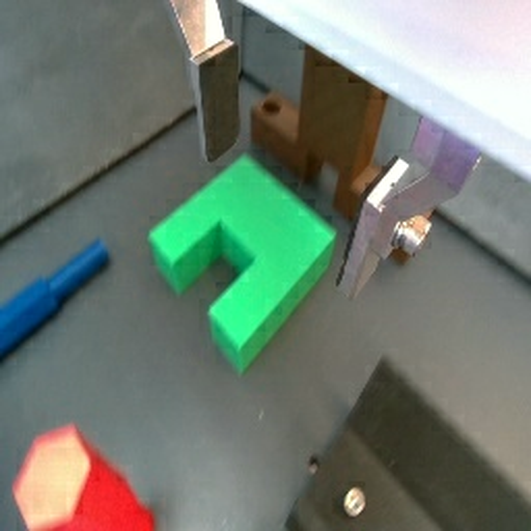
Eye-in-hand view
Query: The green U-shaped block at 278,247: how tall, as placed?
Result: It's 0.030 metres tall.
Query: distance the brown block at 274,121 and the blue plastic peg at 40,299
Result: My estimate is 0.224 metres.
